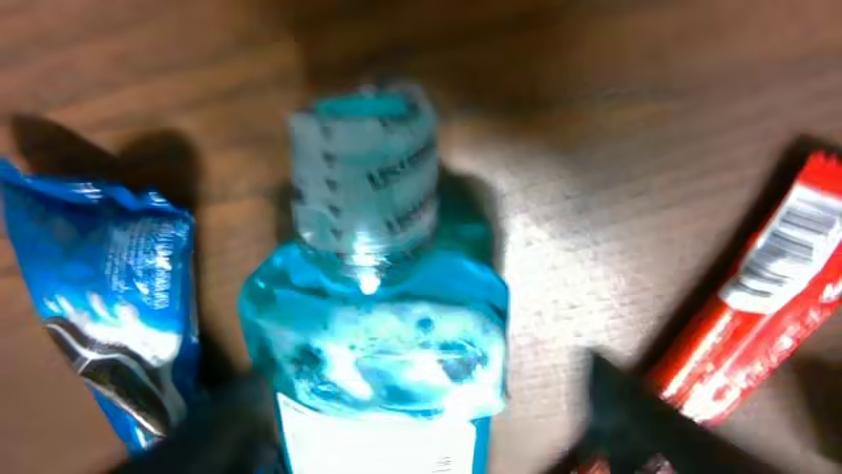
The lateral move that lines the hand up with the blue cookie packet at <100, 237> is 3.4in to the left.
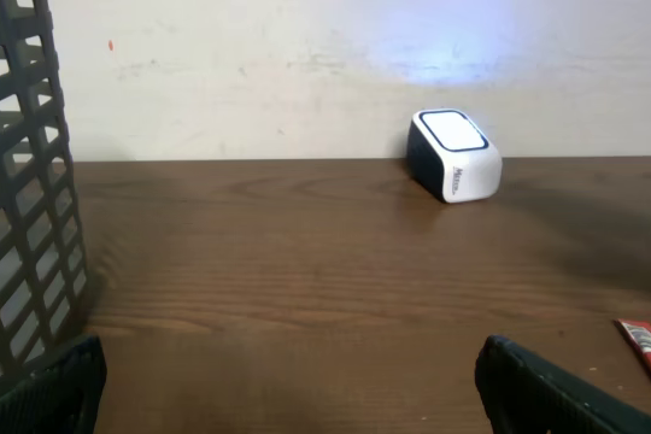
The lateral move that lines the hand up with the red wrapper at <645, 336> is 11.5in to the right.
